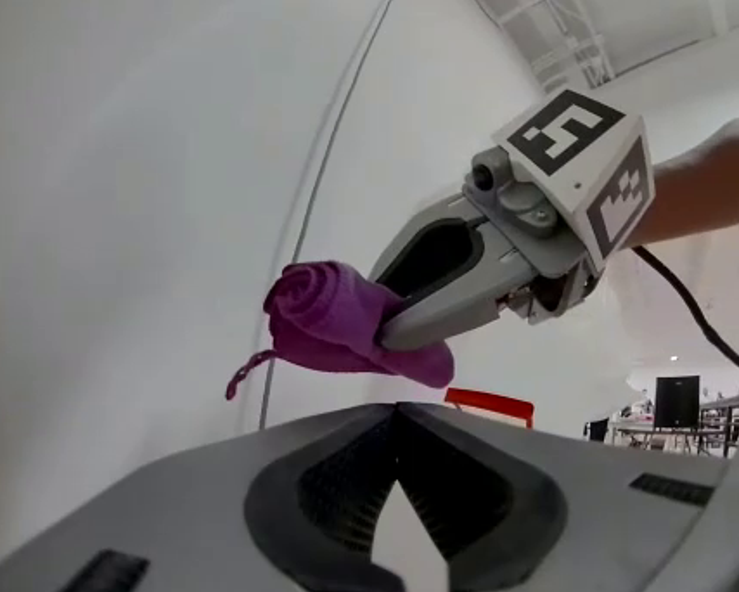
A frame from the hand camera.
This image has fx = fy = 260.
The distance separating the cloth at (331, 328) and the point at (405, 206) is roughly 335 mm.
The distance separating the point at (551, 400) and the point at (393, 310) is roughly 659 mm.
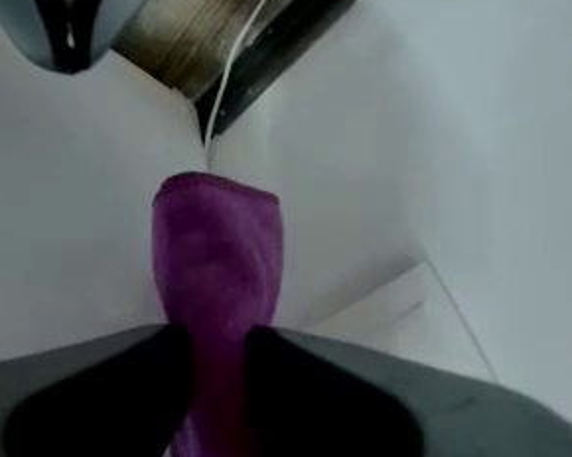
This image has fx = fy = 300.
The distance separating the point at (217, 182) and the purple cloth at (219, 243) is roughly 24 mm.
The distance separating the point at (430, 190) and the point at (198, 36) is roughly 316 mm.
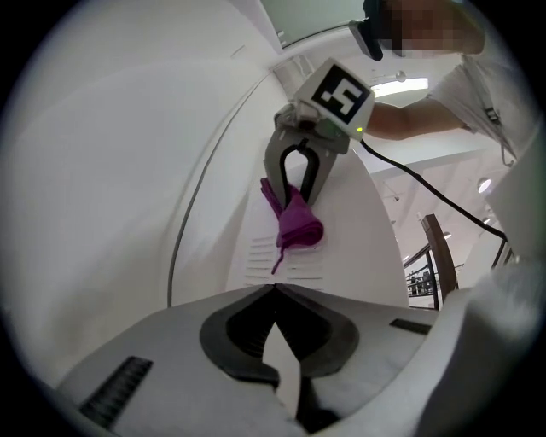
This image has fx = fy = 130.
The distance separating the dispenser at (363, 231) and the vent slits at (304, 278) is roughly 97 mm.
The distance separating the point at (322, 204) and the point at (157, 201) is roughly 266 mm.
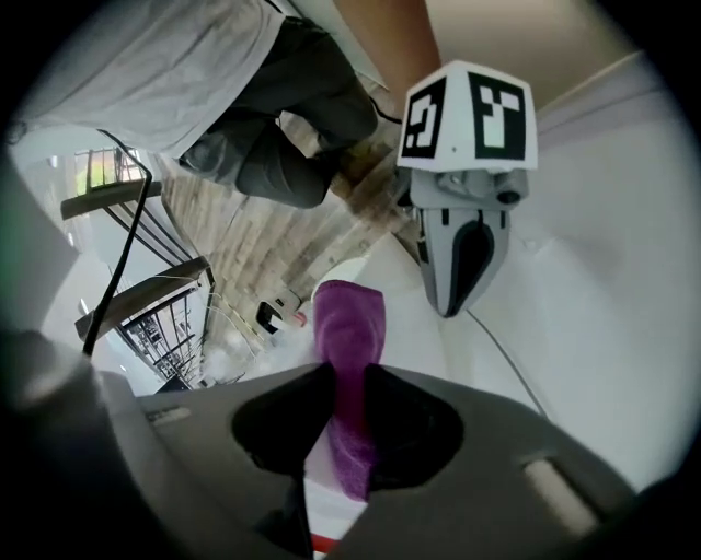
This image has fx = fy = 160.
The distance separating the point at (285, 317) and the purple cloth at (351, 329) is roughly 918 mm.
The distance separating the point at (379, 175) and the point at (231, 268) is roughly 1328 mm.
